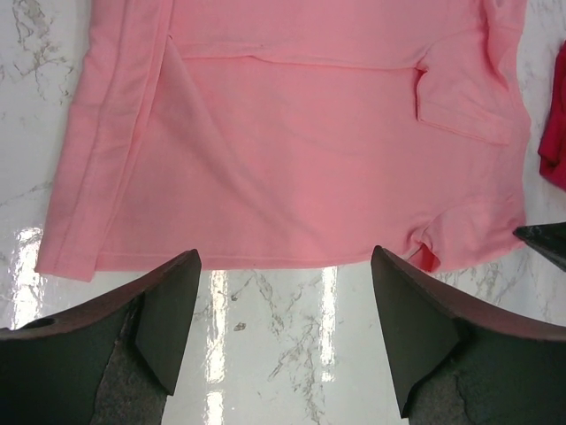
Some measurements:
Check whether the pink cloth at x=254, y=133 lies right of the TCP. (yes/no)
No.
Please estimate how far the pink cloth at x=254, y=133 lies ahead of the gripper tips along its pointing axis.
16 cm.
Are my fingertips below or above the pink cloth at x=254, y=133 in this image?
Below.
